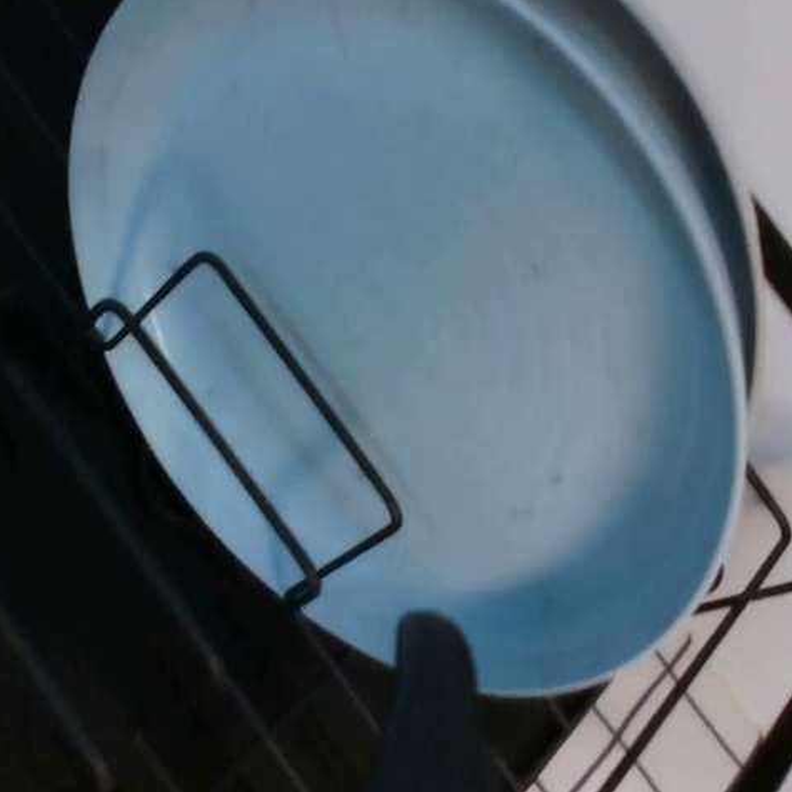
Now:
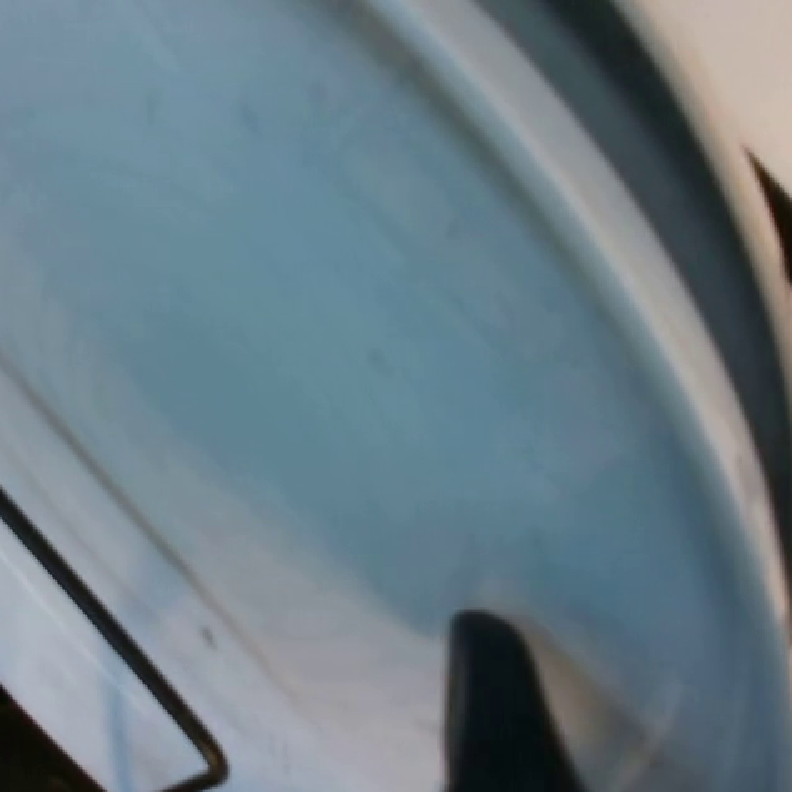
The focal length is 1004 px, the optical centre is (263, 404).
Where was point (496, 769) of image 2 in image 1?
on the gripper
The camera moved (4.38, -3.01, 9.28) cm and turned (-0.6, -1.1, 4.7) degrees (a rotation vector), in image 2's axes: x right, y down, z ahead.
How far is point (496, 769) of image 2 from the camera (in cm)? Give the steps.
Match in image 1: it moves with the camera, so can't triangulate
Depth ≈ 8.1 cm
